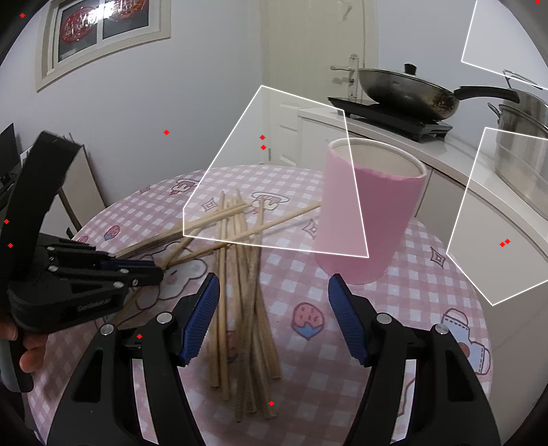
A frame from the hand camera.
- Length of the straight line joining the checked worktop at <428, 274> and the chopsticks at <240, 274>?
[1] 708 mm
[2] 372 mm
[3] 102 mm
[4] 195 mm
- [4]
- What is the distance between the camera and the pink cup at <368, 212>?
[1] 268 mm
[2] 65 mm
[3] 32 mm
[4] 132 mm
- [4]
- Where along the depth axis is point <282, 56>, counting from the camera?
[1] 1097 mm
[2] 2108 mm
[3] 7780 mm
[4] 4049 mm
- [1]
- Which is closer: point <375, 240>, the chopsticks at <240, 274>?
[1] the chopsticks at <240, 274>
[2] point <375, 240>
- [2]
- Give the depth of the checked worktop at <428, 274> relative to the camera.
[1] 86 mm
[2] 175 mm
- [2]
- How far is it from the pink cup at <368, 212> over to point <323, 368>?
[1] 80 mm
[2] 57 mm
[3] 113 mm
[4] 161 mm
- [3]
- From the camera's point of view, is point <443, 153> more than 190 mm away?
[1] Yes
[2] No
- [1]
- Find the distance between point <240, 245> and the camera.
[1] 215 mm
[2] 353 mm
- [1]
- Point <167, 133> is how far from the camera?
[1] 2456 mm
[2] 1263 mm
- [2]
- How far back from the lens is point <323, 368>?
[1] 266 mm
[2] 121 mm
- [2]
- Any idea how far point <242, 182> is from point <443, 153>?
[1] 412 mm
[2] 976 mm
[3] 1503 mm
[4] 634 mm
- [1]
